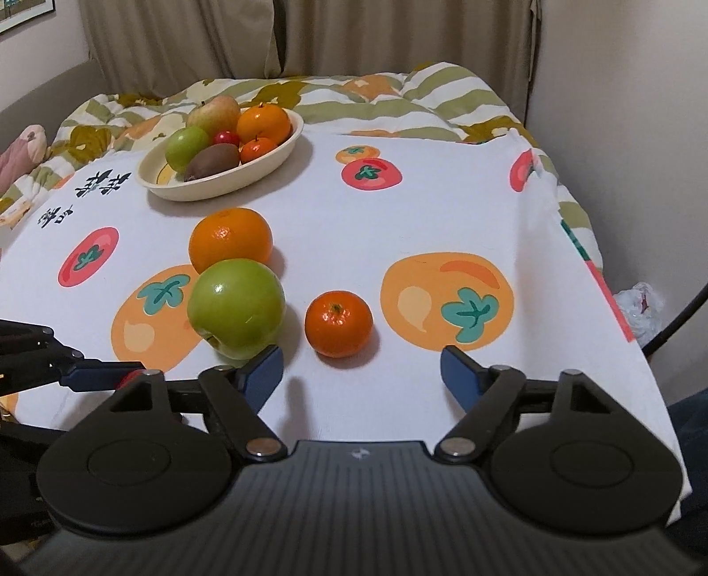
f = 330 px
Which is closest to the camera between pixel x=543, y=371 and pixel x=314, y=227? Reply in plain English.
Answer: In the depth comparison of pixel x=543, y=371 and pixel x=314, y=227, the closer one is pixel x=543, y=371.
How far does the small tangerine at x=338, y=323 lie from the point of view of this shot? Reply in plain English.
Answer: In camera coordinates, the small tangerine at x=338, y=323 has a depth of 16.6 cm.
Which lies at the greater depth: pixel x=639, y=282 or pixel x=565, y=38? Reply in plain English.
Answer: From the camera's viewpoint, the farther of pixel x=639, y=282 and pixel x=565, y=38 is pixel x=565, y=38.
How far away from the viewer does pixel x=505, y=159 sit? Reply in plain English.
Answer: Pixel x=505, y=159 is at a depth of 31.4 cm.
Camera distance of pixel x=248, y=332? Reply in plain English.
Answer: Pixel x=248, y=332 has a depth from the camera of 15.4 cm.
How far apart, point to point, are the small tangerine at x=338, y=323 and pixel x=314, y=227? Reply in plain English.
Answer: A straight line from the small tangerine at x=338, y=323 to pixel x=314, y=227 would be 11.4 cm long.
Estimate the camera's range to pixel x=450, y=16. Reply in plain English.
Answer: In camera coordinates, pixel x=450, y=16 has a depth of 98.2 cm.
